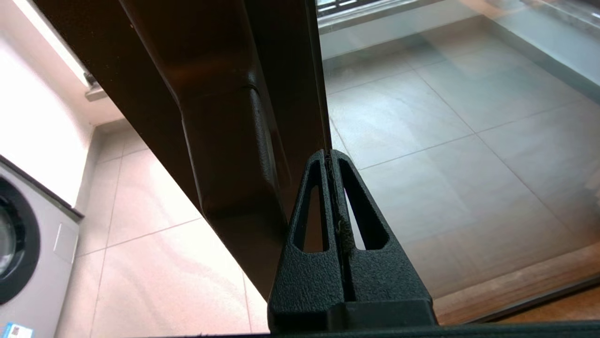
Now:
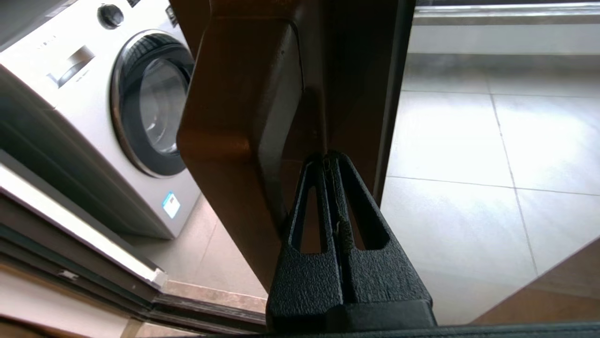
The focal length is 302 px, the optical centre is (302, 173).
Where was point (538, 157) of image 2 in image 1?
[370, 138]
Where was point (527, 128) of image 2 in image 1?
[357, 116]
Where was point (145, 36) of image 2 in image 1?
out of view
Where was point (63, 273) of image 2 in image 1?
out of view
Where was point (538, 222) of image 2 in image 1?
[382, 193]
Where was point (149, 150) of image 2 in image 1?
out of view
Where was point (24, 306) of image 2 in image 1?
out of view
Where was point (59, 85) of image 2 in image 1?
out of view
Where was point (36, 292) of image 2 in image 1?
out of view
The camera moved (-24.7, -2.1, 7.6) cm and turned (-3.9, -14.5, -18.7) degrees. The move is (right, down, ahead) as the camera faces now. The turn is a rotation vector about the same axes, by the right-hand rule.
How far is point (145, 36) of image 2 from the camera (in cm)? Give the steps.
Same point in image 1: out of view, so can't triangulate
Depth ≈ 85.3 cm
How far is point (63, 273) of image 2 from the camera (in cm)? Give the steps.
Same point in image 1: out of view, so can't triangulate
Depth ≈ 72.4 cm
